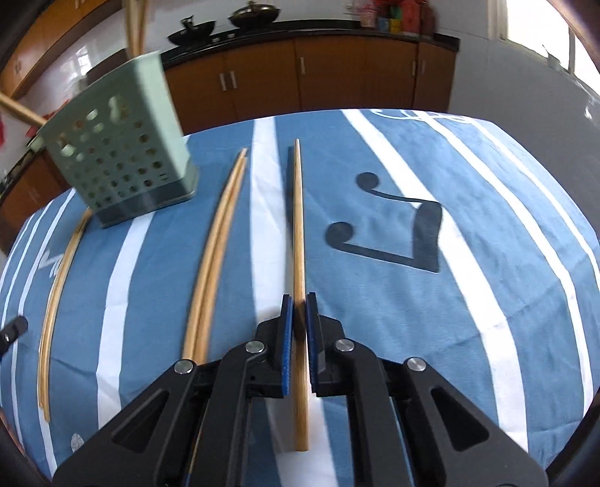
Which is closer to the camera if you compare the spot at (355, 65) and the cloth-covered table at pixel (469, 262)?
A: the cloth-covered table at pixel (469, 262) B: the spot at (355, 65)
A: the cloth-covered table at pixel (469, 262)
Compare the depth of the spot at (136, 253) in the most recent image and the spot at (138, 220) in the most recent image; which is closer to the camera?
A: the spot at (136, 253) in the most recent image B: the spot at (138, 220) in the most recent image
A: the spot at (136, 253) in the most recent image
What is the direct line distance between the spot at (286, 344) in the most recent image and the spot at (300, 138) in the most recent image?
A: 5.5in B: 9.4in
B: 9.4in
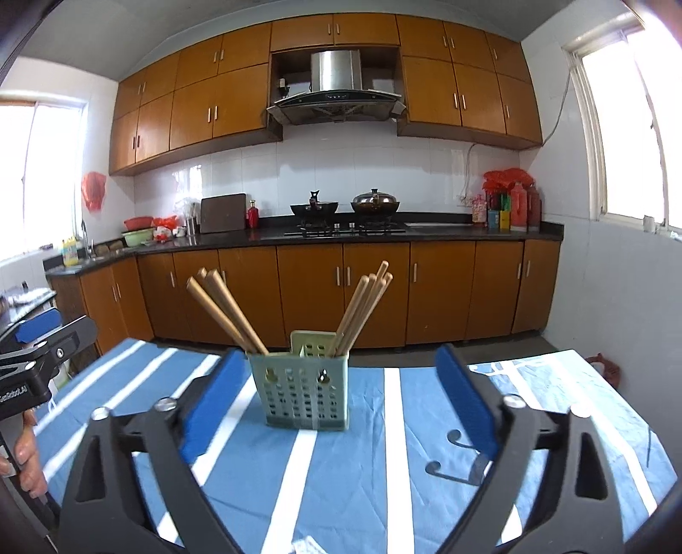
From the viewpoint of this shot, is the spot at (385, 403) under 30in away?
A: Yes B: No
A: Yes
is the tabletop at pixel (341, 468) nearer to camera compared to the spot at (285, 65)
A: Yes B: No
A: Yes
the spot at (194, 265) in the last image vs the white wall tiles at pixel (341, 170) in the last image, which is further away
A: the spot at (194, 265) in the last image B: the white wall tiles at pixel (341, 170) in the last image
B: the white wall tiles at pixel (341, 170) in the last image
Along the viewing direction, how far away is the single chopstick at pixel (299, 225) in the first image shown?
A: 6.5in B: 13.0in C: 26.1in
A: 6.5in
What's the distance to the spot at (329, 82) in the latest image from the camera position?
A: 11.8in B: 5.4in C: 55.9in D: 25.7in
C: 55.9in
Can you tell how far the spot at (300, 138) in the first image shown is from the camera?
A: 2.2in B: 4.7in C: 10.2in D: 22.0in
C: 10.2in
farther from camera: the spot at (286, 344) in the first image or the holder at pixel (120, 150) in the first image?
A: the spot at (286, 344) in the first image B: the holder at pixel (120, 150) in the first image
B: the holder at pixel (120, 150) in the first image
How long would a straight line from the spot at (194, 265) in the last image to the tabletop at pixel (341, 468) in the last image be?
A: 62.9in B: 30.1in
A: 62.9in
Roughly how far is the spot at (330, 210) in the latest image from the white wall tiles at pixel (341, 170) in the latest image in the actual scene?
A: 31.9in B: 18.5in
B: 18.5in
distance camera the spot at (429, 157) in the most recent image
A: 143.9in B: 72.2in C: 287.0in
B: 72.2in
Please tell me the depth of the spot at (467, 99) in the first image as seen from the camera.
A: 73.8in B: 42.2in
B: 42.2in
